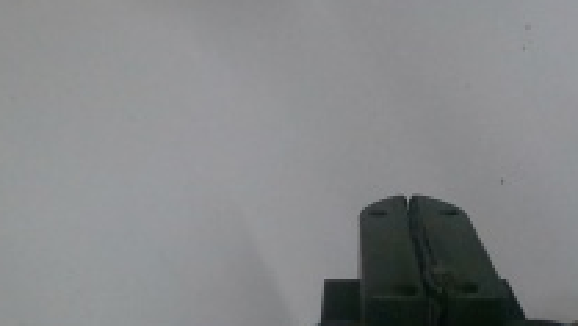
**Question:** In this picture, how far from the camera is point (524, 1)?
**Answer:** about 0.191 m

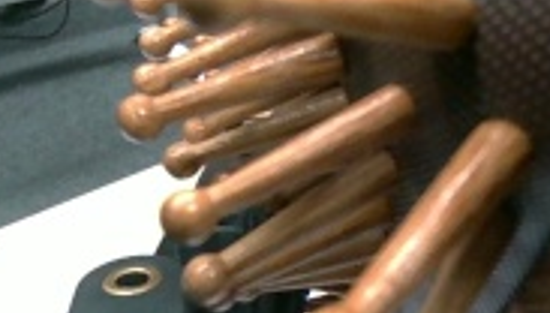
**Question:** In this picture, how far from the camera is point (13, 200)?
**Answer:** about 1.406 m

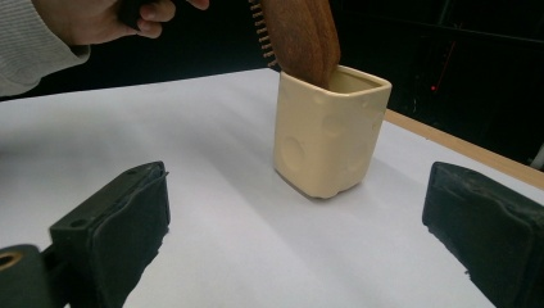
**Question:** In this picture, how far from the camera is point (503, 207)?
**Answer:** about 0.064 m

